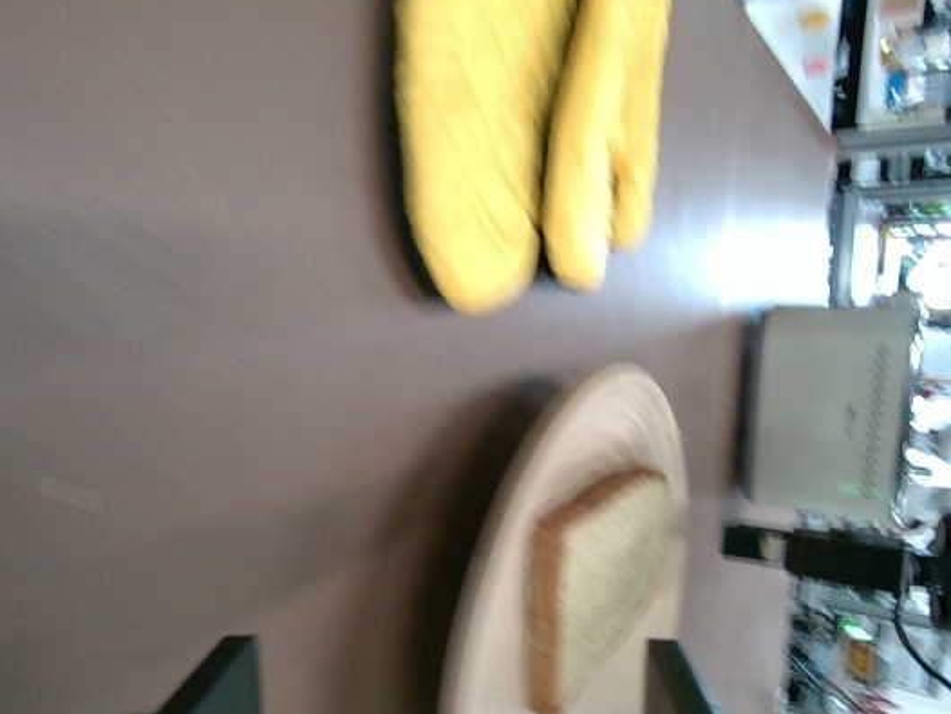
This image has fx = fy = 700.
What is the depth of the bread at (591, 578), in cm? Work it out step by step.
True size ≈ 13.5 cm
Opposite edges: (565, 712), (613, 473)
Size in the image = √((613 − 565)² + (712 − 473)²) = 244 px
Distance = focal length × true size / size in the image = 700 × 13.5 / 244 = 38.7 cm
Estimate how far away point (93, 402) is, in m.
0.176
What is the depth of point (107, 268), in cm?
17.5
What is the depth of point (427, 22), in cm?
25.0
